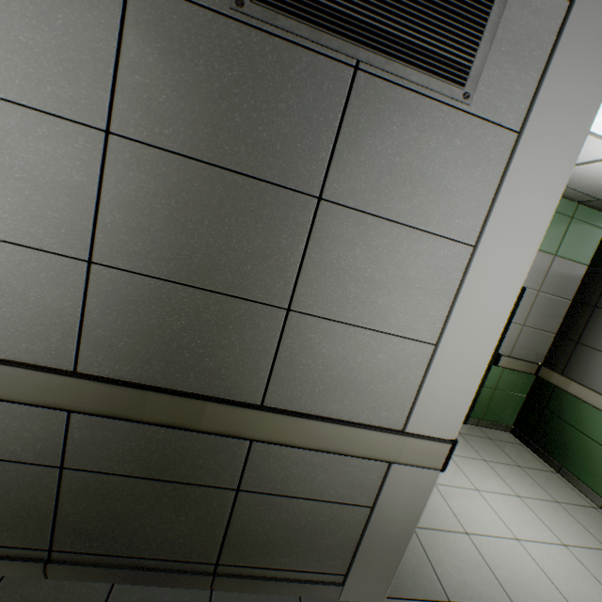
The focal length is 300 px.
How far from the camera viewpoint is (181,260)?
48.4 inches

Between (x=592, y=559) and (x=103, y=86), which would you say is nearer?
(x=103, y=86)

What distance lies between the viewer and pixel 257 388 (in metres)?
1.40

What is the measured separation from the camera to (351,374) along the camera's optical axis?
4.74 ft

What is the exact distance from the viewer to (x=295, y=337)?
137cm

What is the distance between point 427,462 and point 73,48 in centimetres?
229

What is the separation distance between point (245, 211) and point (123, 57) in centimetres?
65

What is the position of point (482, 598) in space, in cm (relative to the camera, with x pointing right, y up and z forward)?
(120, -198, 200)

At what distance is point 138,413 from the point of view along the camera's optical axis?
132 centimetres

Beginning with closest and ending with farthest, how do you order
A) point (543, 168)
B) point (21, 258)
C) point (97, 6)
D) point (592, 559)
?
1. point (97, 6)
2. point (21, 258)
3. point (543, 168)
4. point (592, 559)

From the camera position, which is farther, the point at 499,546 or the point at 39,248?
the point at 499,546

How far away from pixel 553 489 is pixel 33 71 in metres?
5.37

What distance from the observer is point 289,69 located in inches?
43.8

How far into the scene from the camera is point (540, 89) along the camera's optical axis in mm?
1210

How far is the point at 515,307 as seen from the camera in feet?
13.3

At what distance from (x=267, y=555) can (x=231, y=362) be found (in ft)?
3.80

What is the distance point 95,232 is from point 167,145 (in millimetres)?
438

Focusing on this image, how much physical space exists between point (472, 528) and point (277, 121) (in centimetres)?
335

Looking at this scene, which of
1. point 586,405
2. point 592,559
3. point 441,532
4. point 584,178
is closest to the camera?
point 441,532

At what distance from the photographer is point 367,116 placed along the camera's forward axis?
1181 mm

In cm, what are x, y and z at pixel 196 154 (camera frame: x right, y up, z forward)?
(-40, 56, 114)

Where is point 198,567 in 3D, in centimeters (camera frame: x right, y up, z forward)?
(-55, -143, 161)

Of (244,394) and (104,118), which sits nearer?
(104,118)
